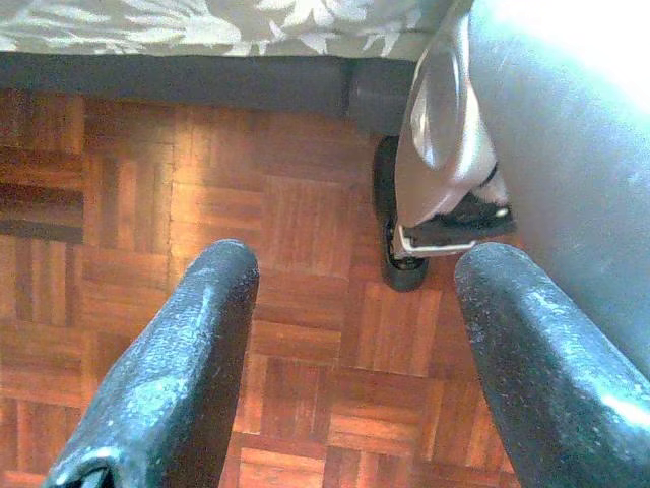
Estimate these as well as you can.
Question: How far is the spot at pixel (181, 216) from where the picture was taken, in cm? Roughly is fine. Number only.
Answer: 64

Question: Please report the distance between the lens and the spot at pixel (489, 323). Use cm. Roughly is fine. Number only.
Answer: 8

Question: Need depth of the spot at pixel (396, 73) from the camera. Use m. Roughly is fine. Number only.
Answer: 0.28

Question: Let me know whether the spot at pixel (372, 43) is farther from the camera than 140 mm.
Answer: yes

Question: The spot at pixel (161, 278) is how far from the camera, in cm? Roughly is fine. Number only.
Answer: 66

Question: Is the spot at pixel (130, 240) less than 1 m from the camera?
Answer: yes

